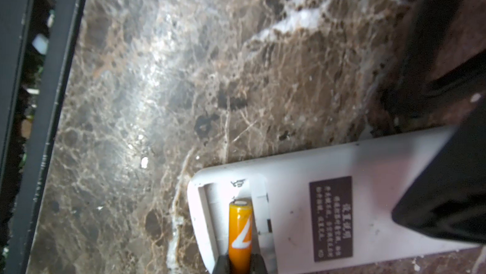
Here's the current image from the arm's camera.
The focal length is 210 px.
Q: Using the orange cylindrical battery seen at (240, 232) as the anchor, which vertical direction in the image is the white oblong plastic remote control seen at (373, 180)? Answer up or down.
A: up
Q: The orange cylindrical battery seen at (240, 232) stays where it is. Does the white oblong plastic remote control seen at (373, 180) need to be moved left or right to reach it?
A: left
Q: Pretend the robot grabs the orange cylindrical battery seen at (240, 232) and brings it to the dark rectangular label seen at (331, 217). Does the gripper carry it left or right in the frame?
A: right
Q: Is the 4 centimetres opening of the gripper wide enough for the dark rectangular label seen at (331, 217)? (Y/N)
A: Y
